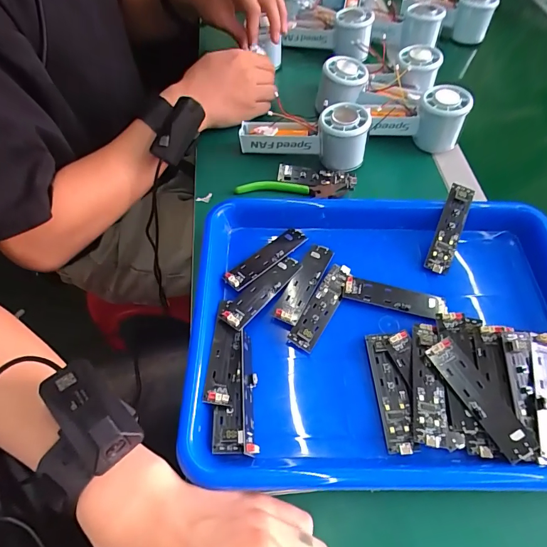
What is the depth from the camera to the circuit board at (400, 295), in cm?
34.3
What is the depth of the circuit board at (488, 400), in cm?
28.2
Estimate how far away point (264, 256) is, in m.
0.358
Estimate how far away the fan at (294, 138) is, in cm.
44.9
